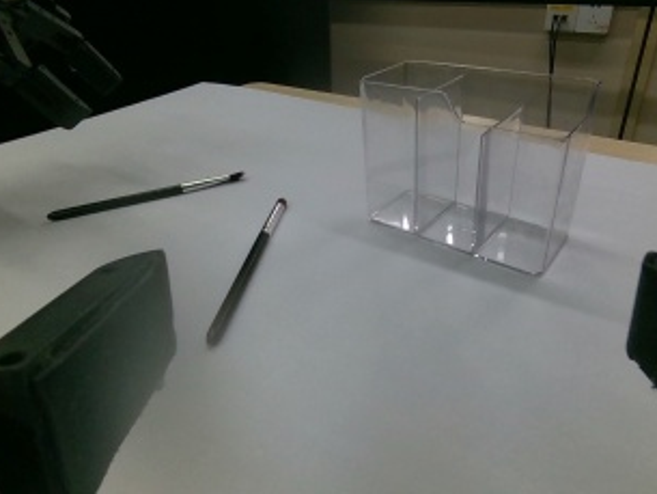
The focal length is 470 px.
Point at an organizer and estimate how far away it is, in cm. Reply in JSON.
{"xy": [477, 132], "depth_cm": 25.3}
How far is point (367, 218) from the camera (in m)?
0.34
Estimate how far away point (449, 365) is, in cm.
22.2
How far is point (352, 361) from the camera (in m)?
0.23
